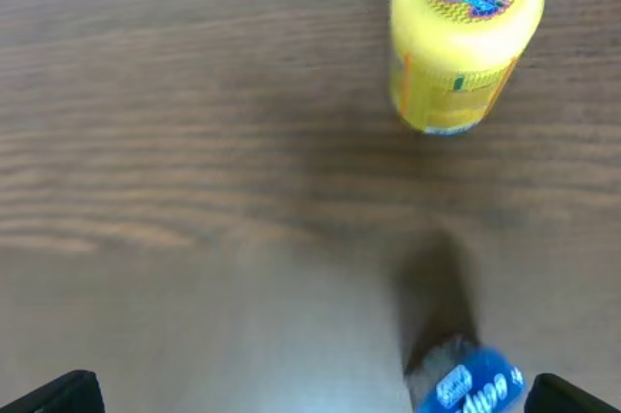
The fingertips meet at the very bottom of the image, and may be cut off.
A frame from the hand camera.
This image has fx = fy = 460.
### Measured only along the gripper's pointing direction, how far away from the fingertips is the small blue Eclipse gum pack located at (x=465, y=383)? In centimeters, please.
5.2 centimeters

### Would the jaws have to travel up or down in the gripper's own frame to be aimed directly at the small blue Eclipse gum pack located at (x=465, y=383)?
down

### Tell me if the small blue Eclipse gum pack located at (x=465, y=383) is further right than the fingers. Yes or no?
yes

